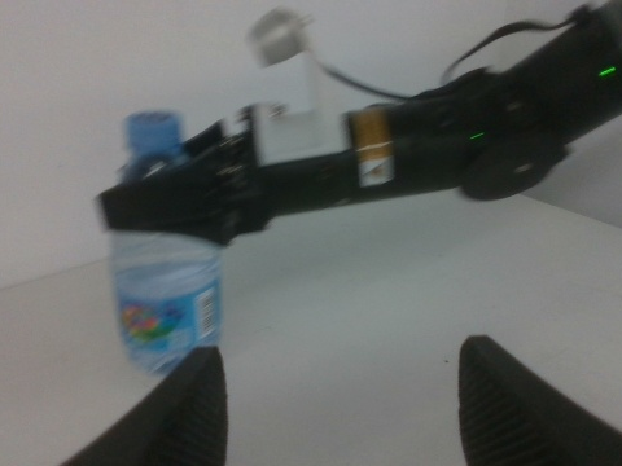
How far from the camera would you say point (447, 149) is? 0.330 meters
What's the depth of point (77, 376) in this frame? 0.477 meters
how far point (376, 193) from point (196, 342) 0.160 meters
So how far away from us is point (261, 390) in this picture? 0.457 meters
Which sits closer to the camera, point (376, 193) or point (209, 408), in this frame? point (209, 408)
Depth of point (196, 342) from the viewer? 0.397 meters
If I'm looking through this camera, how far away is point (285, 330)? 0.532 meters
